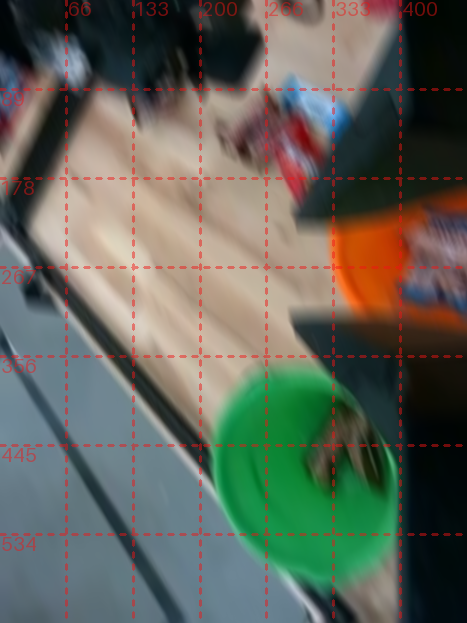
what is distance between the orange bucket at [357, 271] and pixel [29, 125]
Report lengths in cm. 75.0cm.
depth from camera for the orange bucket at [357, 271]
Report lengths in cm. 34.7cm.
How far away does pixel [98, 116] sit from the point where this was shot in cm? 71.4cm.
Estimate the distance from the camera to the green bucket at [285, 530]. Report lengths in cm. 38.0cm.
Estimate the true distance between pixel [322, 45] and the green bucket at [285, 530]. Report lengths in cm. 54.1cm.
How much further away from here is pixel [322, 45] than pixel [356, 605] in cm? 6.8cm.
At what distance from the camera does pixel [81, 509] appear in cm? 189.1cm.
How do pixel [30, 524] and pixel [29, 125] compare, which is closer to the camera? Pixel [29, 125].
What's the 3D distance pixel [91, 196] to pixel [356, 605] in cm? 67.7cm.
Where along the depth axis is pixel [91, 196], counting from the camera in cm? 70.6cm.
